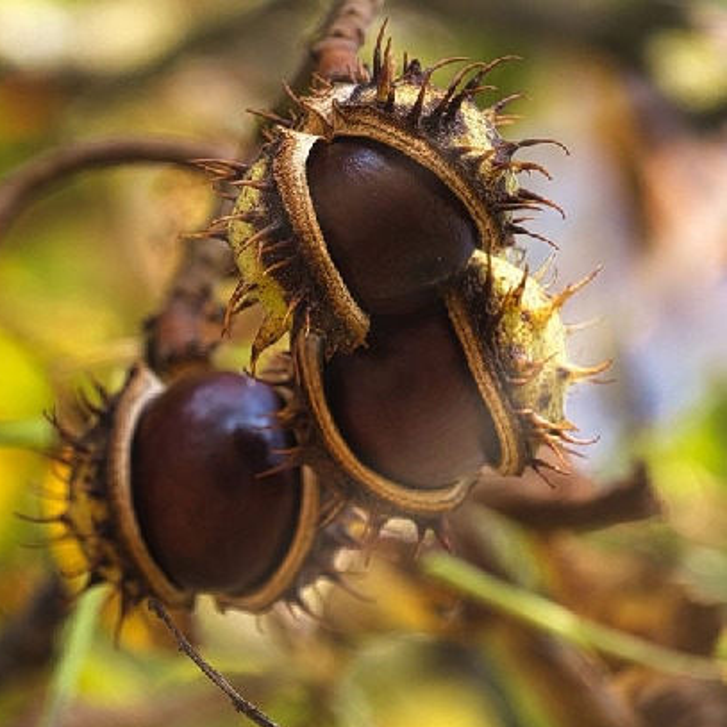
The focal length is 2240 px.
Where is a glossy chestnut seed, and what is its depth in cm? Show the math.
Pixel: (215, 483)
Edges: (206, 374), (224, 592)
Apparent size = √((224 − 206)² + (592 − 374)²) = 219 px
True size ≈ 2.9 cm
Distance from the camera = focal length × true size / apparent size = 2240 × 2.9 / 219 = 29.7 cm
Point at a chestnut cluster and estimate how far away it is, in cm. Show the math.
Pixel: (358, 356)
Edges: (133, 602), (508, 99)
Apparent size = √((508 − 133)² + (602 − 99)²) = 627 px
True size ≈ 7.8 cm
Distance from the camera = focal length × true size / apparent size = 2240 × 7.8 / 627 = 27.9 cm
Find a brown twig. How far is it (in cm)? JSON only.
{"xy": [52, 175], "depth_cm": 36.8}
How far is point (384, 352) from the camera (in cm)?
27.8
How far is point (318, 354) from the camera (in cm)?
28.1
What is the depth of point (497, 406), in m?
0.277
